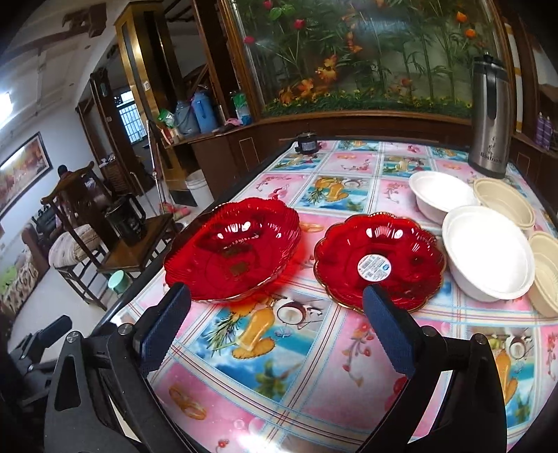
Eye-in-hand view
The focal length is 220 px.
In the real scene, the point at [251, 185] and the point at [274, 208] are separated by 0.20m, point to point.
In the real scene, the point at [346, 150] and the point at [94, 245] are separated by 1.59m, point to point.
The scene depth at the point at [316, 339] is 0.20m.
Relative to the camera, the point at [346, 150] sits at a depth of 0.57m.
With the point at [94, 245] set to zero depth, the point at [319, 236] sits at -0.77m.
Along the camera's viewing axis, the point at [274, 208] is 0.33m out.
